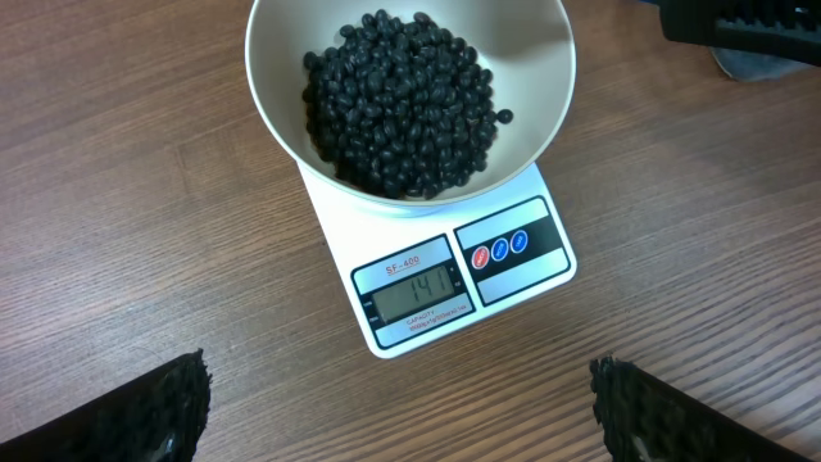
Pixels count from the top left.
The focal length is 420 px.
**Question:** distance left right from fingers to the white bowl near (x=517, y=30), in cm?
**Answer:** 6.4 centimeters right

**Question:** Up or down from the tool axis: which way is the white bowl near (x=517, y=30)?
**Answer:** up

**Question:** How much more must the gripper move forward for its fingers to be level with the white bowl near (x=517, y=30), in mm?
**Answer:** 209 millimeters

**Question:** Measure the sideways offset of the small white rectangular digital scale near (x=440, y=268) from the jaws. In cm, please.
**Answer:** 1.9 centimeters right

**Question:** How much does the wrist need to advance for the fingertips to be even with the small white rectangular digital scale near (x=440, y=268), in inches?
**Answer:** 6.5 inches

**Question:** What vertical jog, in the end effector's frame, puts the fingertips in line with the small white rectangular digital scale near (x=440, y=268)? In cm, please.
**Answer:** 7.0 centimeters down

